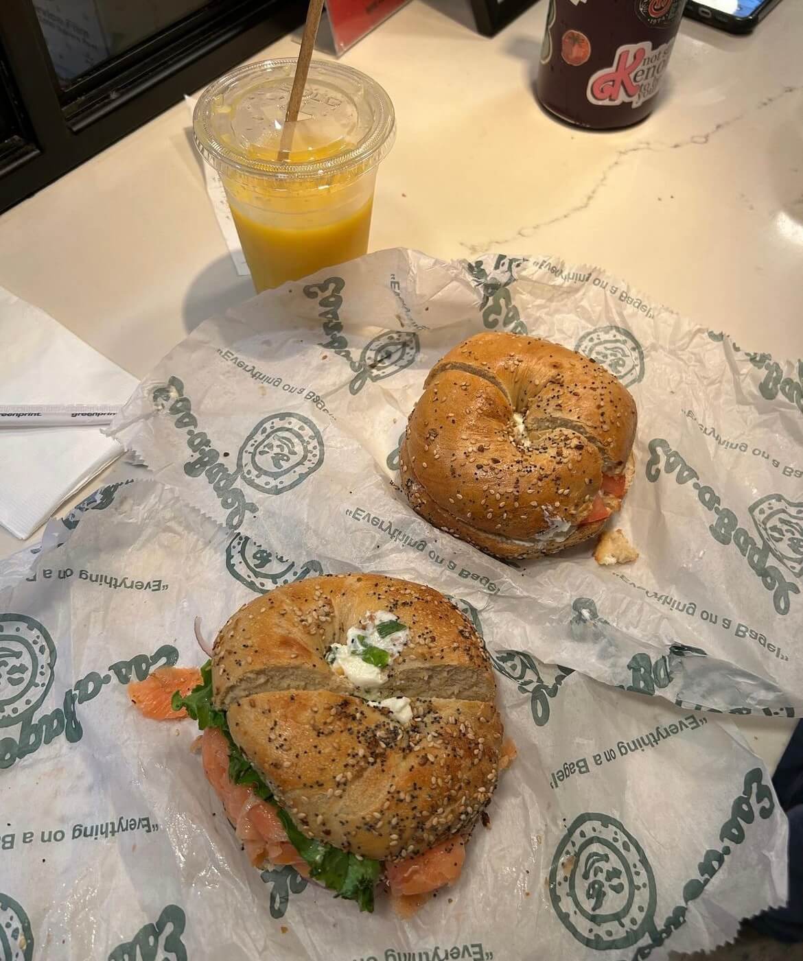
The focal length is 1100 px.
please estimate depth for point (230, 347)
Give it in cm. Number only. Answer: 56
please estimate depth for the plastic cup of orange juice @ (298, 178)
Give it in cm. Number only. Answer: 51
please estimate depth for point (62, 636)
Give it in cm. Number only. Answer: 48
